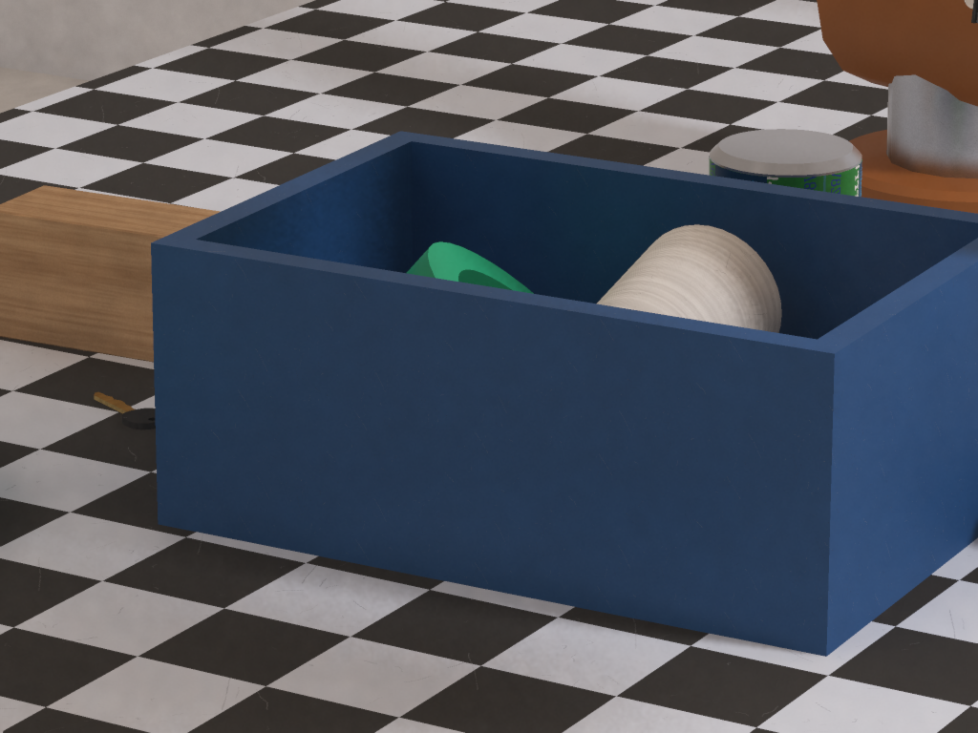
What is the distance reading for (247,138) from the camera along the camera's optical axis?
2.326 metres

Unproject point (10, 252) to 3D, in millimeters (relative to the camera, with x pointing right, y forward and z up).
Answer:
(-221, 1969, 53)

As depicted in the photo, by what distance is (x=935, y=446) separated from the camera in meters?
1.673

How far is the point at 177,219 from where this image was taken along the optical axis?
1.954 meters

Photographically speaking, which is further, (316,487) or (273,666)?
(316,487)

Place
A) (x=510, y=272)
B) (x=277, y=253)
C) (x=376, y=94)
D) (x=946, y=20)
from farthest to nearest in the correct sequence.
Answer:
(x=376, y=94) → (x=946, y=20) → (x=510, y=272) → (x=277, y=253)

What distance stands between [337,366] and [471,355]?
0.062m

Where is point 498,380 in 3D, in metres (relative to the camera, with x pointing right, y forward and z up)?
(0.004, 1.645, -0.005)

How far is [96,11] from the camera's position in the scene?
17.031ft

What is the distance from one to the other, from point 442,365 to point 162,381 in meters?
0.133

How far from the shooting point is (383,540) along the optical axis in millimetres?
1692

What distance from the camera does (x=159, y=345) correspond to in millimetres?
1719

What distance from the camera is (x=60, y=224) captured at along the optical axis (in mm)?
1952

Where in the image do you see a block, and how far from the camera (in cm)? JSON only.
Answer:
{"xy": [83, 268], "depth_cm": 195.2}

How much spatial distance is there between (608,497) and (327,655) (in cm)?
12.5

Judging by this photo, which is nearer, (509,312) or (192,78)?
(509,312)

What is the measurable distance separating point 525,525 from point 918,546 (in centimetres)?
15.5

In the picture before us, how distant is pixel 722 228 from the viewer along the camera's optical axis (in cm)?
179.4
